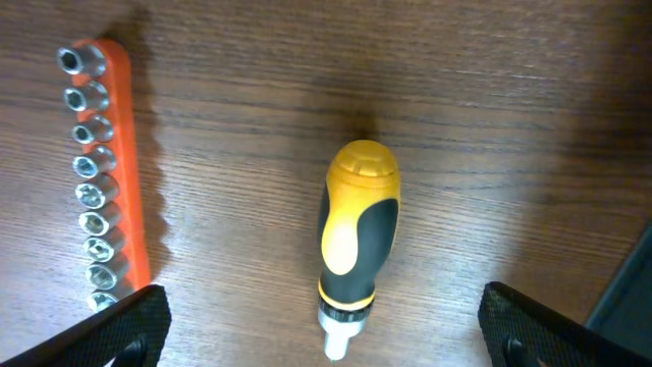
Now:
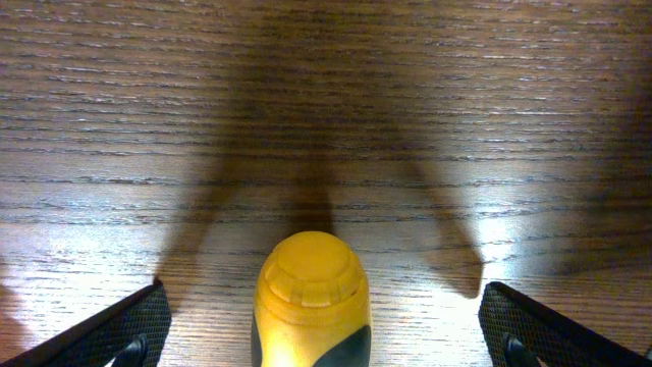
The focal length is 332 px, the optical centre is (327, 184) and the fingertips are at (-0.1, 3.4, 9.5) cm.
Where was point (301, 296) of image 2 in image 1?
[359, 168]
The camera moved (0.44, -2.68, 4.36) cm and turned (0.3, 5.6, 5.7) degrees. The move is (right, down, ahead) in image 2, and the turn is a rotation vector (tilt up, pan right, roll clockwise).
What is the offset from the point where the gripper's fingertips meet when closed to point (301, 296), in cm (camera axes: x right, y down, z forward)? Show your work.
In image 1: (359, 168)
Lens distortion: small
Without the rotation = (359, 168) rotated by (-0.3, -5.6, -5.7) degrees = (325, 168)
Shift in y = 168 - 296 = -128 px
Pixels from centre = 168 - 184 = -16 px
Depth = (focal length * move down - pixels from centre * move ahead) / shift = (332 * (-2.68) - (-16) * 4.36) / (-128) = (-889.76 - (-69.76)) / (-128) = -820 / (-128) = 6.4 cm
Right of the camera = (x - centre x) * depth / focal length = (301 - 327) * 6.4 / 332 = -0.5 cm
Down from the camera = (y - centre y) * depth / focal length = (296 - 184) * 6.4 / 332 = 2.2 cm
Offset = (right, down, depth) - fingertips = (-0.5, 2.2, 6.4) - (-0.1, 3.4, 9.5) = (-0.4, -1.2, -3.1) cm
Between the fingers? no
